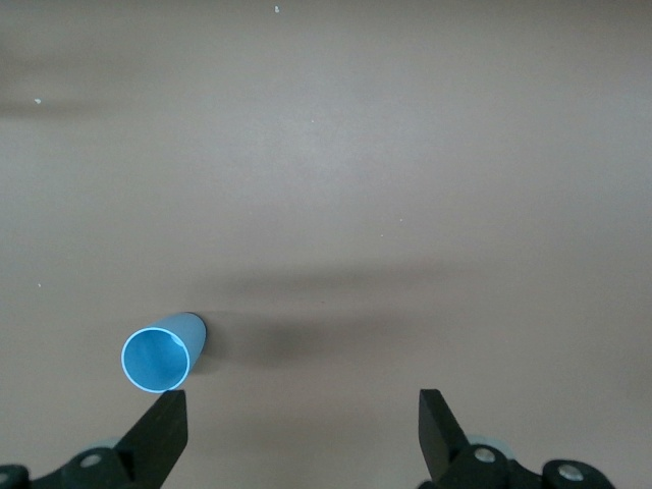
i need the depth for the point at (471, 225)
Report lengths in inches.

21.2in

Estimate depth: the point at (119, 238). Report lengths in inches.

21.1in

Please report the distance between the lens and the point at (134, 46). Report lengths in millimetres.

497mm

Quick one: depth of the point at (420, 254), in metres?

0.545m

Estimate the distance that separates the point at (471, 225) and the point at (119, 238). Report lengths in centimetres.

48.1cm

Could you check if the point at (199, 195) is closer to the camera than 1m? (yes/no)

yes

